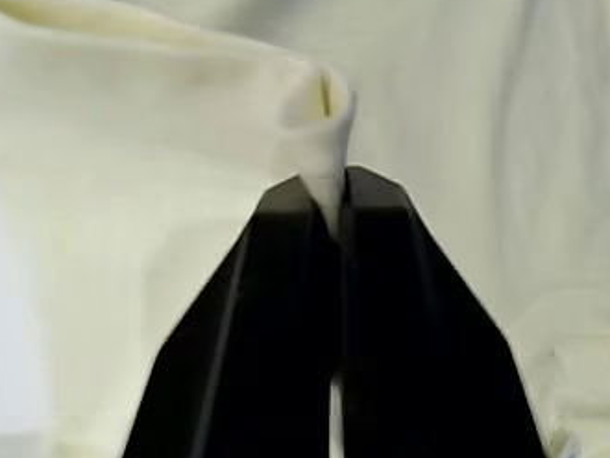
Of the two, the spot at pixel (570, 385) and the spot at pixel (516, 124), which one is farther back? The spot at pixel (516, 124)
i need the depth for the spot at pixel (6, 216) 16.6 cm
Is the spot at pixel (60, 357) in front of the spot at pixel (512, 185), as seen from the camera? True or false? True
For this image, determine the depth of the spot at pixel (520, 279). 23.0 cm
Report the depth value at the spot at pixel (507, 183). 24.2 cm
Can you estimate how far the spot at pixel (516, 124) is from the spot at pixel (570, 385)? 11.9 cm
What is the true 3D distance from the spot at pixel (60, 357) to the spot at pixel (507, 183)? 18.2 cm
